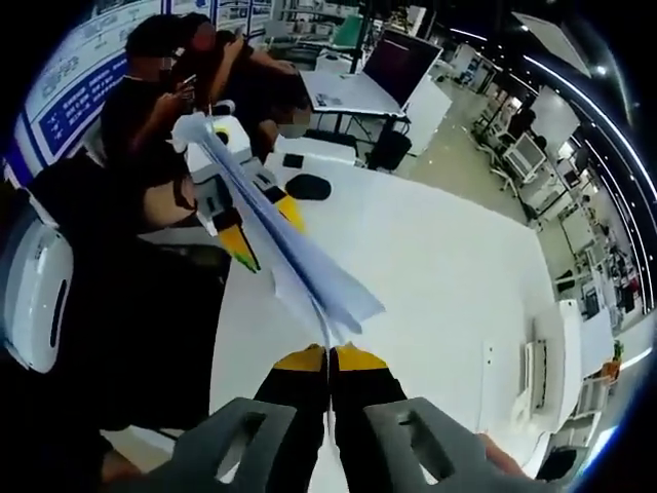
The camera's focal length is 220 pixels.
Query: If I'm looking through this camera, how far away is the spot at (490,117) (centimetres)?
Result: 264.9
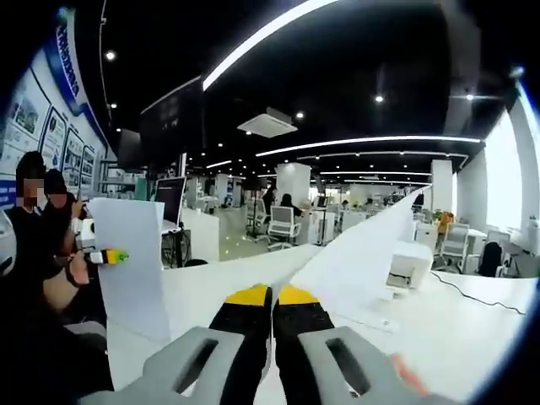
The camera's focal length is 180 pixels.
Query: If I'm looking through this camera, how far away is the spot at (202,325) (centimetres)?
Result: 33.9
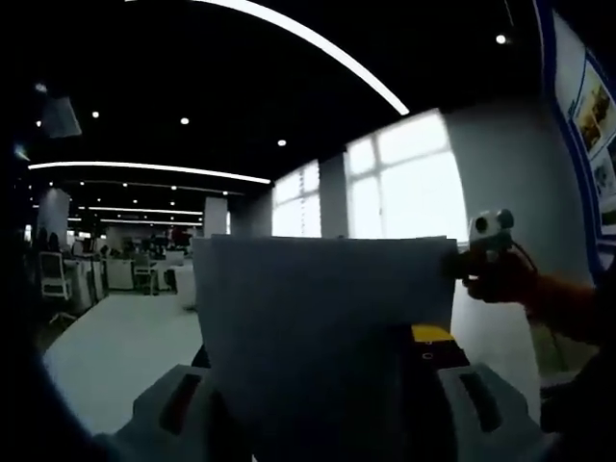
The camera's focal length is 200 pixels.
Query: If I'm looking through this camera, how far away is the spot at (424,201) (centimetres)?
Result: 237.4
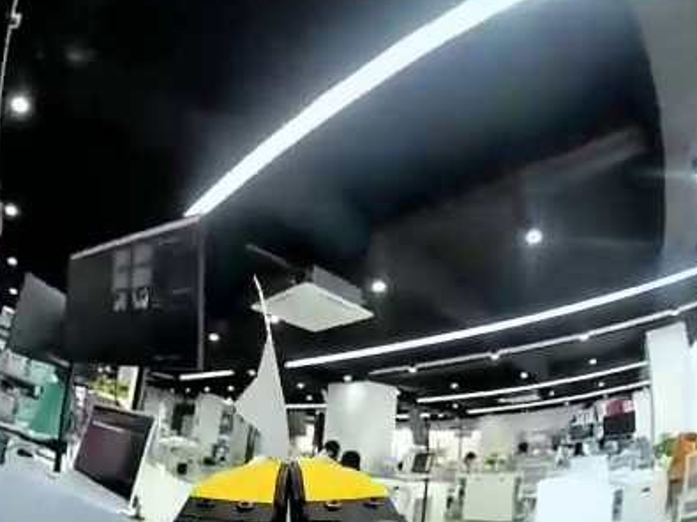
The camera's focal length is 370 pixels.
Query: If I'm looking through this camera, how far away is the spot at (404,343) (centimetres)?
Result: 465.0
